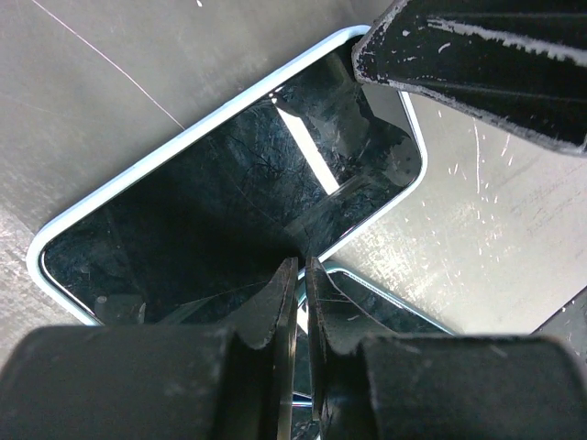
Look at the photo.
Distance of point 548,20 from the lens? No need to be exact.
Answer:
Around 8 cm
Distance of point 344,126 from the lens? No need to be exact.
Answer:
Around 14 cm
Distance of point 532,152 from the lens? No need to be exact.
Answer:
Around 20 cm
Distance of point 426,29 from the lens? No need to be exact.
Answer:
Around 10 cm
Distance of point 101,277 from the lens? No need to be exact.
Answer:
Around 13 cm
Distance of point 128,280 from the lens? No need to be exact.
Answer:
Around 13 cm
